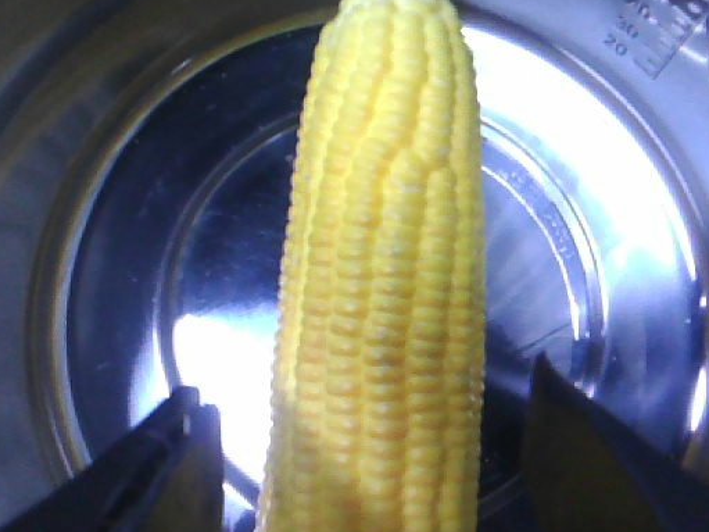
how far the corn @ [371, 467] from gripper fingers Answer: The corn @ [371, 467] sits 0.8 centimetres from the gripper's fingertips.
